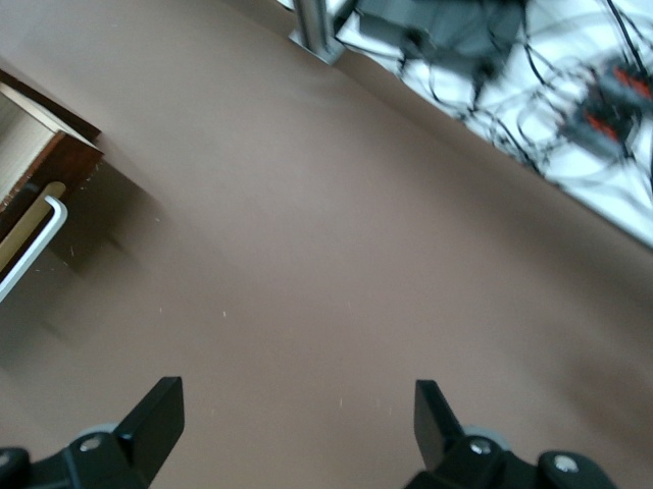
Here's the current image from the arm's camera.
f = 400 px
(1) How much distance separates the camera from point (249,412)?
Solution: 588 mm
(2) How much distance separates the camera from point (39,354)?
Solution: 622 mm
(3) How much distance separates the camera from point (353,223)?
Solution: 608 mm
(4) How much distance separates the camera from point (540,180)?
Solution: 594 mm
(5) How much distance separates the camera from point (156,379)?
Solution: 604 mm
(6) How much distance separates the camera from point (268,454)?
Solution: 579 mm
